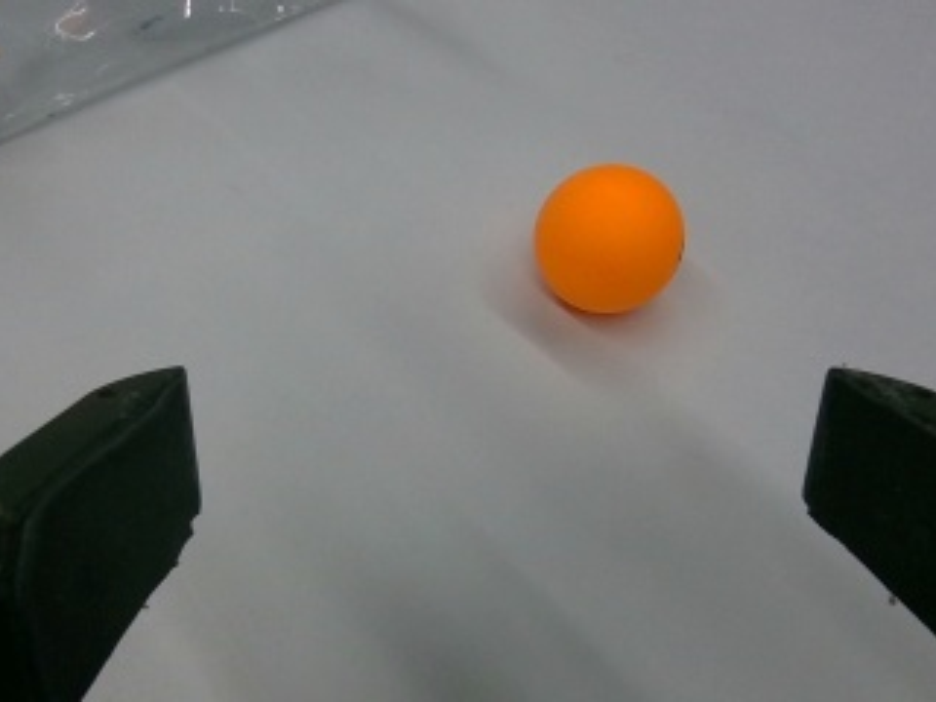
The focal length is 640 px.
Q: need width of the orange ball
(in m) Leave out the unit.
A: 0.038
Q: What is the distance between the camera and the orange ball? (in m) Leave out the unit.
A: 0.158
